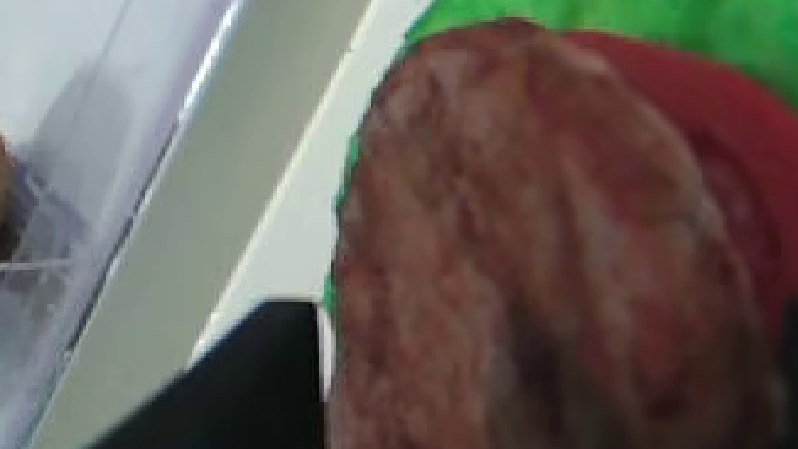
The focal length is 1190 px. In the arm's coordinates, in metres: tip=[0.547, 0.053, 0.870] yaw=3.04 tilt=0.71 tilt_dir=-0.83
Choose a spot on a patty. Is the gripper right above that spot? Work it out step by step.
Patty: at (546, 413)
Going straight down, the gripper lands at: (547, 375)
Gap right in the picture ~ 0.007 m
Gap up in the picture ~ -0.001 m
Picture right, in the arm's axes = (cos(yaw), sin(yaw)) = (cos(3.04), sin(3.04)) = (-0.995, 0.101)
Picture up, in the arm's axes = (-sin(yaw), cos(yaw)) = (-0.101, -0.995)
Move = gap right * picture right + gap up * picture up = 0.007 * (-0.995, 0.101) + (-0.001) * (-0.101, -0.995) = (-0.007, 0.002) m
Goal = tip + move = (0.547, 0.053) + (-0.007, 0.002) = (0.540, 0.055) m
Length of the move = sqrt((-0.007)**2 + 0.002**2) = 0.007 m
Lined up (within 0.02 m)? 0.007 < 0.02, so yes
